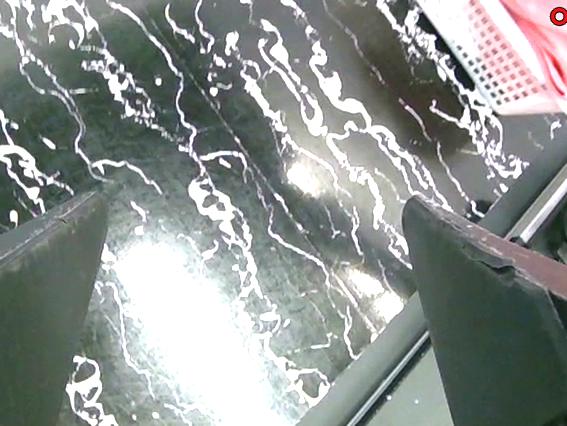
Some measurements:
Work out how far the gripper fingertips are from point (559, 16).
about 0.406 metres
